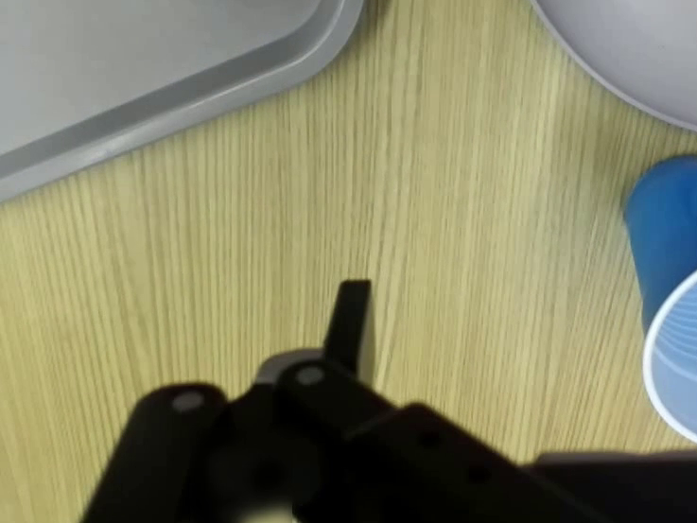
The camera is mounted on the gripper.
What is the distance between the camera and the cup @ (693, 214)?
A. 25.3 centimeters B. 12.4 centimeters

A.

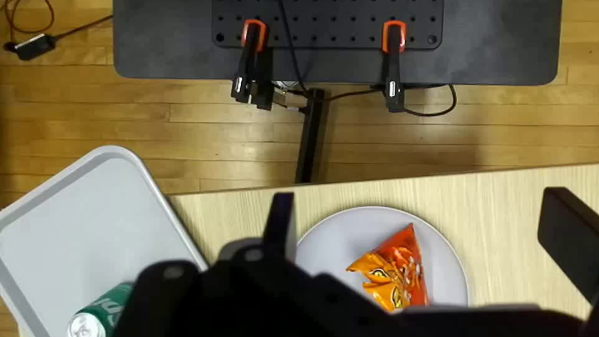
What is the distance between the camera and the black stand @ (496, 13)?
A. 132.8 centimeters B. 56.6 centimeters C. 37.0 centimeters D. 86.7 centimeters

B.

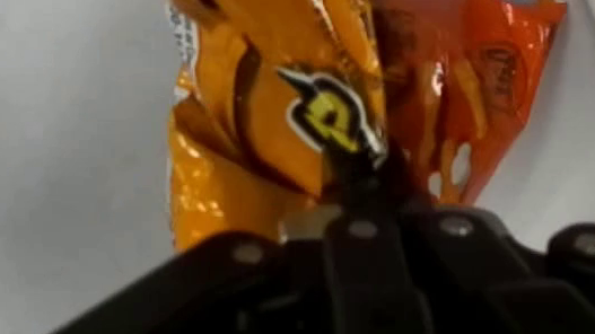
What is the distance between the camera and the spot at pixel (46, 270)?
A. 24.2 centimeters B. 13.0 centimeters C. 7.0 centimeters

A.

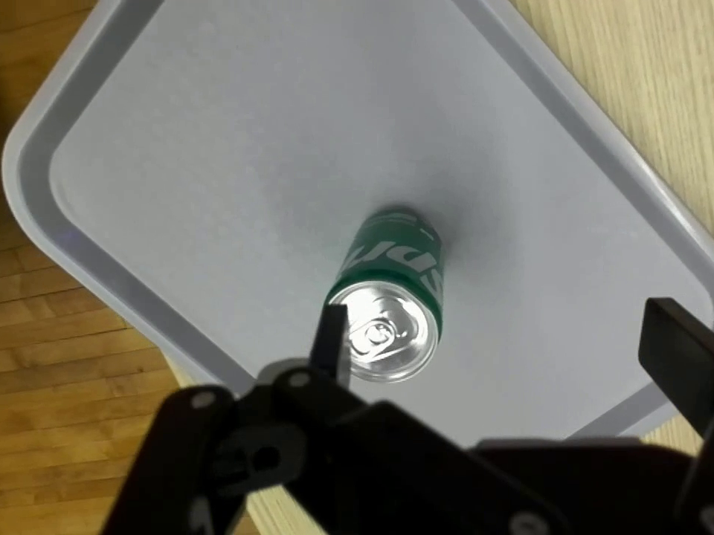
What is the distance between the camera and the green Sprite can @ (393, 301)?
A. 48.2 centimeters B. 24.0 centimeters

B.

